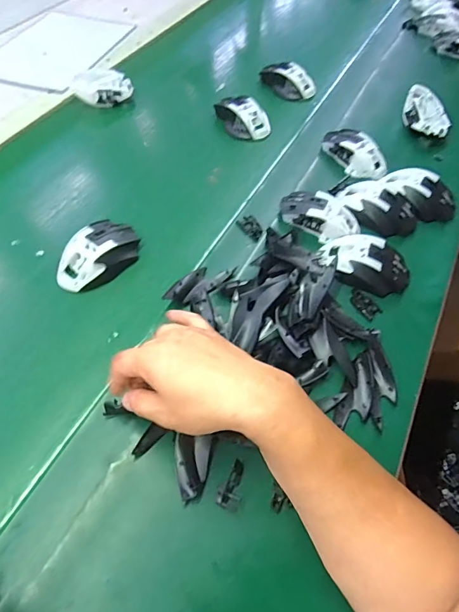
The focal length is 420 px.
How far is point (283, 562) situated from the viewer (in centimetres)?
37.3

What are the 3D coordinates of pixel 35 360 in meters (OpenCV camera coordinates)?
(-0.219, 0.062, 0.474)

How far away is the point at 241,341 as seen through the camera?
444 mm

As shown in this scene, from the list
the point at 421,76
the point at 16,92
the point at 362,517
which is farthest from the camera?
the point at 421,76

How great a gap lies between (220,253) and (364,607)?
1.318 feet

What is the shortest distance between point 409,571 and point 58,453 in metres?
0.320

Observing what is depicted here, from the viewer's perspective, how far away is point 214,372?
325 millimetres

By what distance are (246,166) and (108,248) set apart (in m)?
0.275

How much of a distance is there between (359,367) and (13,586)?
0.382m

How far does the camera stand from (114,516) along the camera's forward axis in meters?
0.383

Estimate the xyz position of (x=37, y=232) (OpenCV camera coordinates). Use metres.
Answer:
(-0.263, -0.101, 0.576)

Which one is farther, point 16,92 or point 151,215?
point 16,92

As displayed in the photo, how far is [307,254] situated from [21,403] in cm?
37.9

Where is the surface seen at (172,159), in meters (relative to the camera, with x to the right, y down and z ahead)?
(-0.092, -0.236, 0.674)

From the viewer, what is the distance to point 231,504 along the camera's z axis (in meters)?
0.385

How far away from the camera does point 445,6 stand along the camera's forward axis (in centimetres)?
96.2

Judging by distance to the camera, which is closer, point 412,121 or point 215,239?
point 215,239

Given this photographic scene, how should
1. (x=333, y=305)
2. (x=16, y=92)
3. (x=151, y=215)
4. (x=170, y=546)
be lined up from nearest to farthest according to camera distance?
(x=170, y=546)
(x=333, y=305)
(x=151, y=215)
(x=16, y=92)

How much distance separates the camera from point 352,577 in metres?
0.326

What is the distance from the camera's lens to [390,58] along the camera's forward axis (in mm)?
880

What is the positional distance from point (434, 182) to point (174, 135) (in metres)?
0.422

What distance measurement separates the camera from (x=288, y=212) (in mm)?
590
